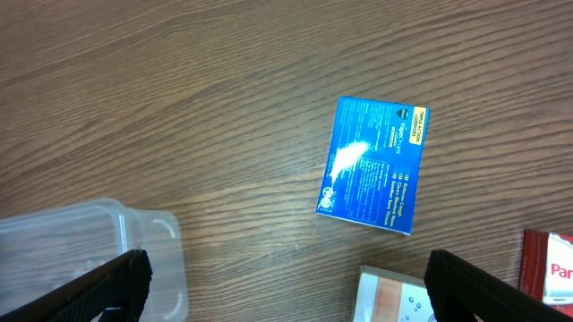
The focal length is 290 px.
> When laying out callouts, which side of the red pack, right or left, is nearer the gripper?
left
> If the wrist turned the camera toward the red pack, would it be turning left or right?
right
